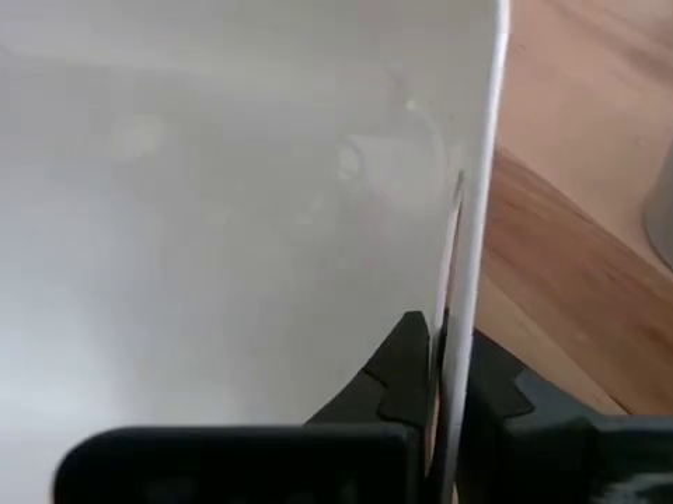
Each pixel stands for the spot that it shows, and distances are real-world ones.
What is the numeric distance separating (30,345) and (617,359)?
0.222 metres

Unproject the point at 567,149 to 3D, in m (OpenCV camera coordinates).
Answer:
(0.096, -0.043, 0.179)

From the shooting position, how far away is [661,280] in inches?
5.94

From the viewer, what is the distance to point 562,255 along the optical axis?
165 millimetres

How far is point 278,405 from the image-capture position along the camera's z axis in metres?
0.170

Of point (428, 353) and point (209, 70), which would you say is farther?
point (209, 70)

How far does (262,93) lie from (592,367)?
175mm

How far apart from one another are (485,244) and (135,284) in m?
0.143

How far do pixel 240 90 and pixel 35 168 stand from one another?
97mm

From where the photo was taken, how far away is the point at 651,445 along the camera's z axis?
32 mm

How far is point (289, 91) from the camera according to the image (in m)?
0.206

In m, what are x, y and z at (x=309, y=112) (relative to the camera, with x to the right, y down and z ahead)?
(-0.011, -0.061, 0.202)

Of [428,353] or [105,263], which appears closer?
[428,353]

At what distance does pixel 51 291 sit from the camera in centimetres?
19.8

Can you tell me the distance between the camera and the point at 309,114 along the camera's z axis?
0.202 m

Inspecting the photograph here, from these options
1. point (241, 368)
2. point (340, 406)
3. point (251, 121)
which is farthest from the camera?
point (251, 121)

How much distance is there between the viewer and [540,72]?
19.5 centimetres
